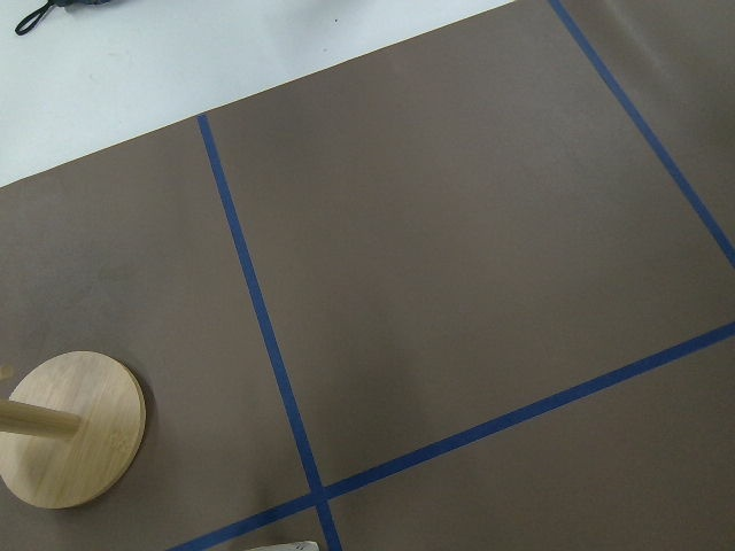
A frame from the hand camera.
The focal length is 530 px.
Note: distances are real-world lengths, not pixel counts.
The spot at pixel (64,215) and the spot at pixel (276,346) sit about 0.263 meters from each other.
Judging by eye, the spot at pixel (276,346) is 0.465 meters from the camera.
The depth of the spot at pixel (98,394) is 0.452 meters.
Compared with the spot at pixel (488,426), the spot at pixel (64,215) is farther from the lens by 0.108 meters.
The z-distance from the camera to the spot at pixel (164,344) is 0.475 meters.
